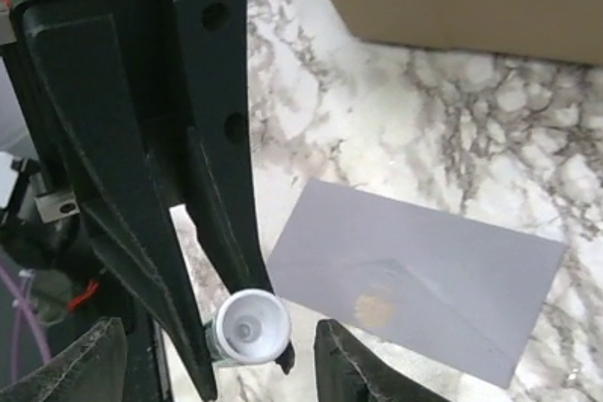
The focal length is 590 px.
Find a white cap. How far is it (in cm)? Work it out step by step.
Pixel: (253, 324)
Endpoints: (213, 326), (290, 326)
Size in the image = 290 - 213 = 77 px
Actual size ≈ 2.0 cm
Depth = focal length * actual size / size in the image = 590 * 2.0 / 77 = 15.3 cm
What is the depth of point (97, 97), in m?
0.155
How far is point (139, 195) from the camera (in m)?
0.170
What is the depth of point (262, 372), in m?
0.492
